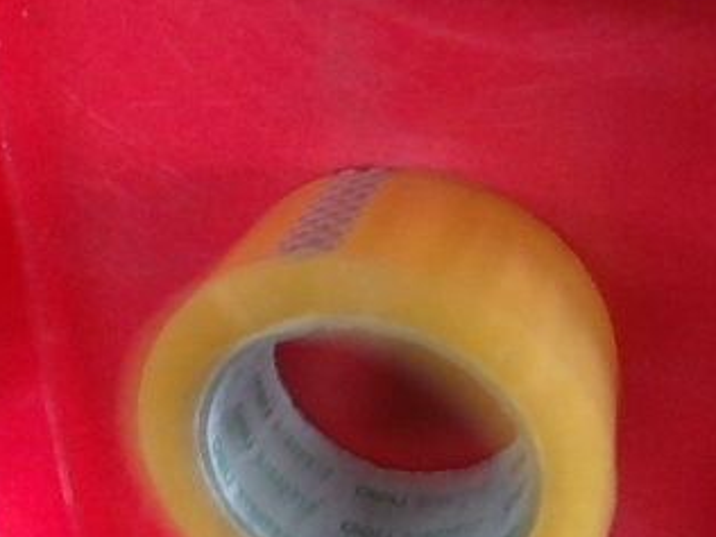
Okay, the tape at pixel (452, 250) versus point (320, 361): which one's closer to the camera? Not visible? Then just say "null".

the tape at pixel (452, 250)

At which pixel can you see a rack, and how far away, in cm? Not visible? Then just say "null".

null

